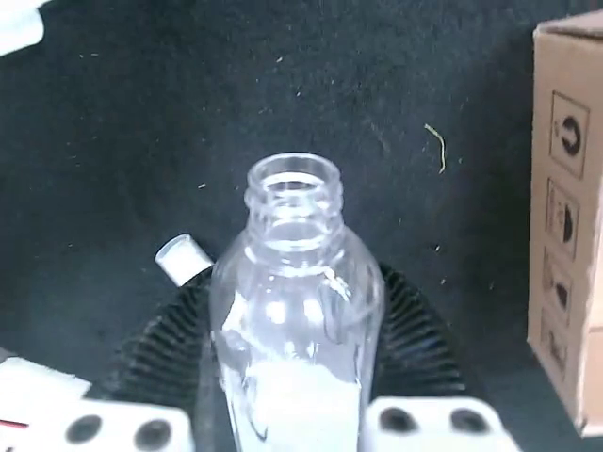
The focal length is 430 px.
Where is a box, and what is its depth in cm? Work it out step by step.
Pixel: (566, 250)
Opposite edges: (565, 19), (565, 407)
Size in the image = 407 - 19 = 388 px
True size ≈ 15.2 cm
Depth = focal length · true size / size in the image = 430 · 15.2 / 388 = 16.8 cm
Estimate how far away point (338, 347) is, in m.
0.106
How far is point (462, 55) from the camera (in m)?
0.157
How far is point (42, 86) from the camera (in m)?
0.168
